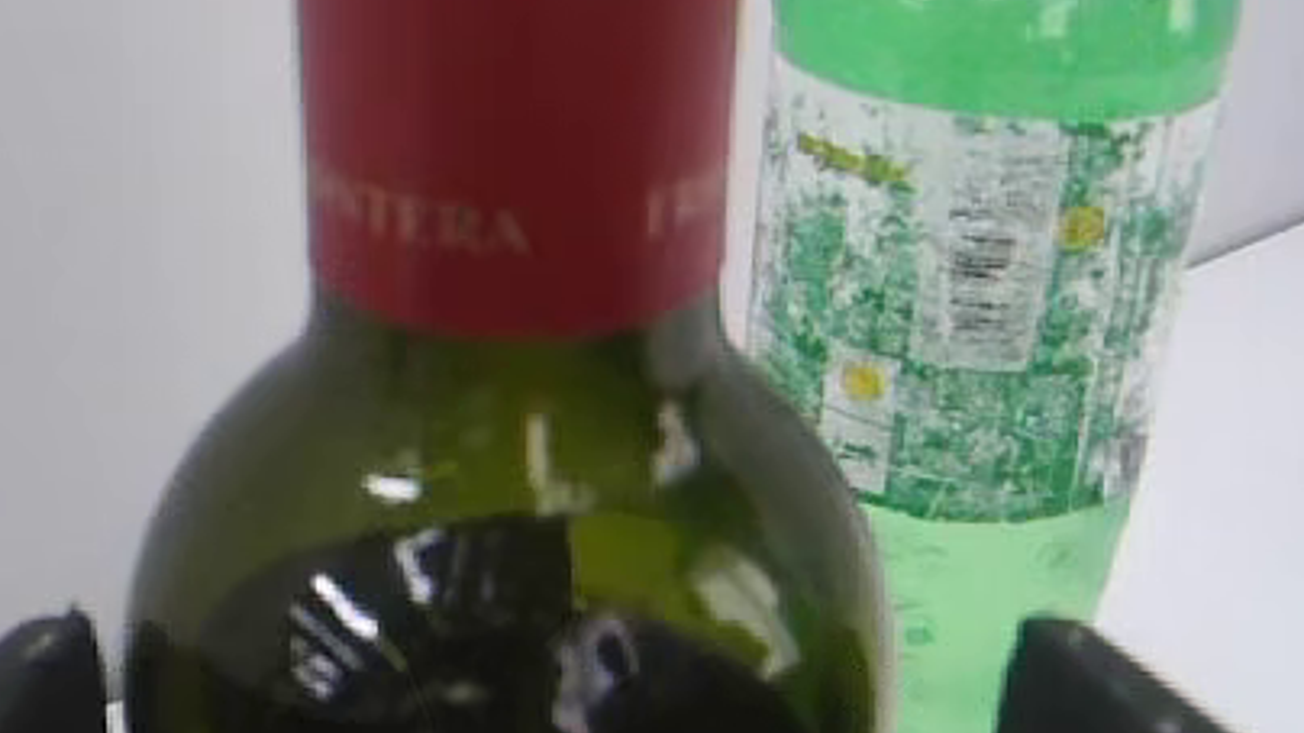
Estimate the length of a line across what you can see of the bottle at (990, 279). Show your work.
Real size: about 5.5 cm
Edges: (757, 261), (1172, 294)
Size in pixels = sqrt((1172 - 757)^2 + (294 - 261)^2) = 416 px
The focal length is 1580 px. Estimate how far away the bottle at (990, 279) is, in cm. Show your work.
Depth = focal length * real size / size in pixels = 1580 * 5.5 / 416 = 20.9 cm
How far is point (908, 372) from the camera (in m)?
0.211
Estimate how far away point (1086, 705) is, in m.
0.101
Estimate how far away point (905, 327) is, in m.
0.209
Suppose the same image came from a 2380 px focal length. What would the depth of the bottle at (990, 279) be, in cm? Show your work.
Depth = focal length * real size / size in pixels = 2380 * 5.5 / 416 = 31.5 cm
